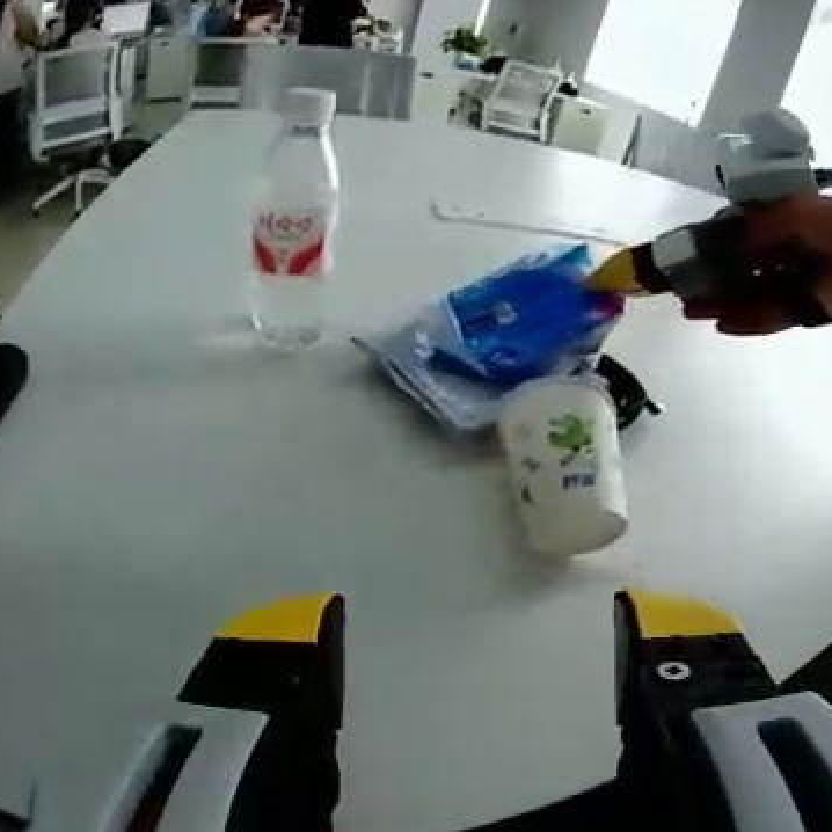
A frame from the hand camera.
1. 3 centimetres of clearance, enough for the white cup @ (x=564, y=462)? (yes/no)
No.
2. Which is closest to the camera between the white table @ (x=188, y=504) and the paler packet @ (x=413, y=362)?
The white table.
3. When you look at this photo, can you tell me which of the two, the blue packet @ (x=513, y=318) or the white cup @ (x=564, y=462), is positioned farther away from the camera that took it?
The blue packet.
